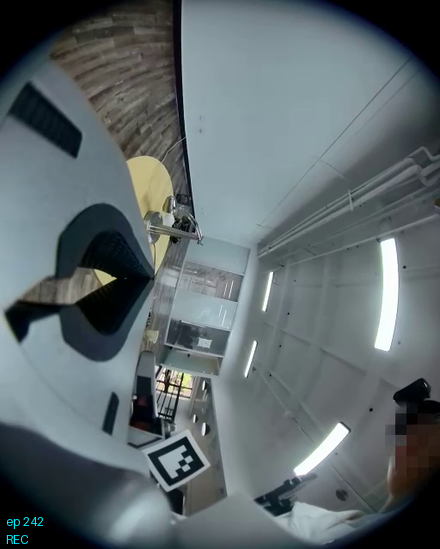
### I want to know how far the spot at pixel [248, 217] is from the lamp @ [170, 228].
3.43 metres

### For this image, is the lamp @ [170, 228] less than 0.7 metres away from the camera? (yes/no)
yes

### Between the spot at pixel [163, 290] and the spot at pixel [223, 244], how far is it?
2.85 metres

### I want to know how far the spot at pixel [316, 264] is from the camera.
3.11 metres

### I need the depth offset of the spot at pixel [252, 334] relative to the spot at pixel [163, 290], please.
1.52 metres

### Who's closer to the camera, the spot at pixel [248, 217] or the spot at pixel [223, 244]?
the spot at pixel [248, 217]

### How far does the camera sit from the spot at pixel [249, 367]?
3.37 metres

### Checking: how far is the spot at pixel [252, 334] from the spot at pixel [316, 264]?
3.40 metres

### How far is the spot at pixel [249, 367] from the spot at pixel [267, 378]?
1.09 metres

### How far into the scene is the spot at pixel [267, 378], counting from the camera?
3.59 metres

